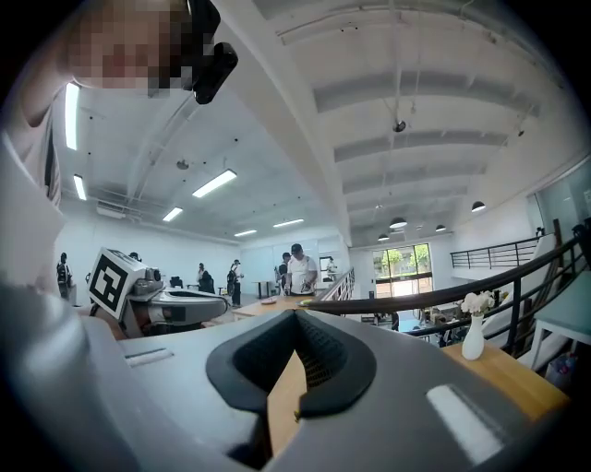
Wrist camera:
From the lens, the spot at (239,206) is about 5.16 m away.
From the lens, the spot at (167,204) is about 3.99 m away.
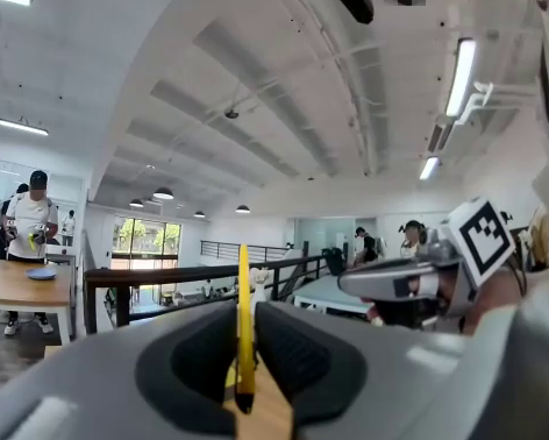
From the lens, the spot at (322,298) is about 1.48 m away.
From the lens, the spot at (176,140) is about 3.88 m away.
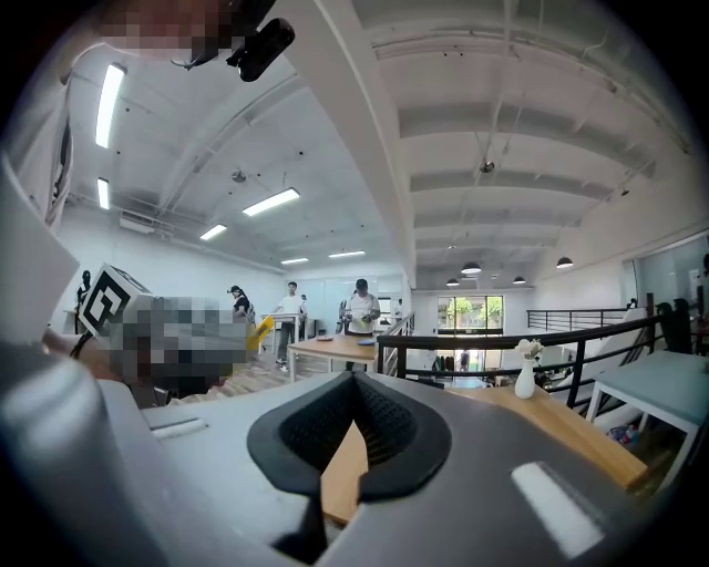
From the lens, the spot at (460,361) is about 6.95 m away.
From the lens, the spot at (478,161) is about 2.24 m away.
